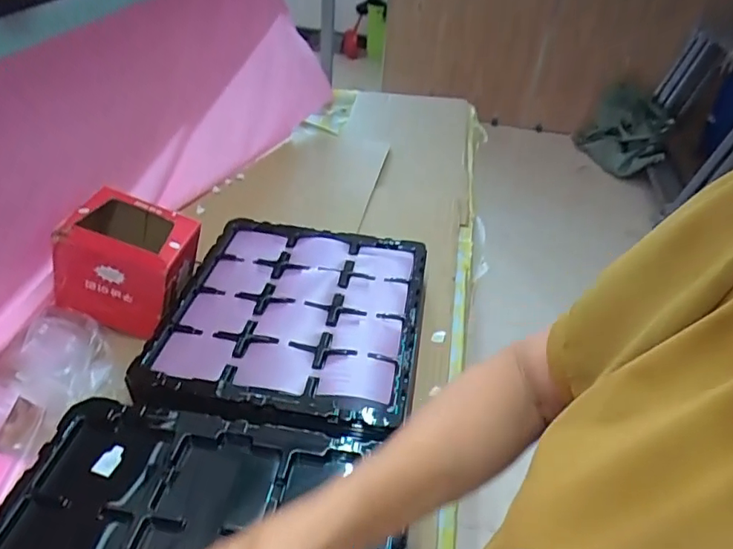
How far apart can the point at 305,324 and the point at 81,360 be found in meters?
0.284

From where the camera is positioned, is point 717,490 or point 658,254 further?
point 658,254

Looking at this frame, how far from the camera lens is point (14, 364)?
2.282 feet

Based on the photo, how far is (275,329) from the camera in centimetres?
71.7

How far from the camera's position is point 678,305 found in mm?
251

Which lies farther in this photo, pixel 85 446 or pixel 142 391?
pixel 142 391

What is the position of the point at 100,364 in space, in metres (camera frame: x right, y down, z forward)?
(-0.357, 0.121, 0.721)

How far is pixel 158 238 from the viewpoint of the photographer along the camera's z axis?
0.821m

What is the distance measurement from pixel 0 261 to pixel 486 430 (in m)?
0.648

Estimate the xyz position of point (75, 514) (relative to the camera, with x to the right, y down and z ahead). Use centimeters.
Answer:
(-24.9, 20.5, 45.9)

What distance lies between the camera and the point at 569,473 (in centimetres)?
23.3

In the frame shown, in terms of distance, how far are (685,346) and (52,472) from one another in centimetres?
50.4

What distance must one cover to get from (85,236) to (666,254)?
2.160 feet

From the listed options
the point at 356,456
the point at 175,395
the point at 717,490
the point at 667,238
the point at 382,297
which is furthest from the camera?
the point at 382,297

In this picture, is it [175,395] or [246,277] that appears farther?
[246,277]

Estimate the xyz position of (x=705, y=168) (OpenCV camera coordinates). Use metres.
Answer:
(1.403, -0.441, 2.225)

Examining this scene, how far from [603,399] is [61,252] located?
68.2 cm

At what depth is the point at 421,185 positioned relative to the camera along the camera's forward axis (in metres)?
1.294

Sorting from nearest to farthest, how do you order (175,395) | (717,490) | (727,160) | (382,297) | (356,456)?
1. (717,490)
2. (356,456)
3. (175,395)
4. (382,297)
5. (727,160)

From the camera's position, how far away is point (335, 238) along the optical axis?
2.907ft

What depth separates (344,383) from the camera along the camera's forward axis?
0.644m

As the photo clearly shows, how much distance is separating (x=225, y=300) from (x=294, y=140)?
27.91 inches

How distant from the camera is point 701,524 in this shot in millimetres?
180
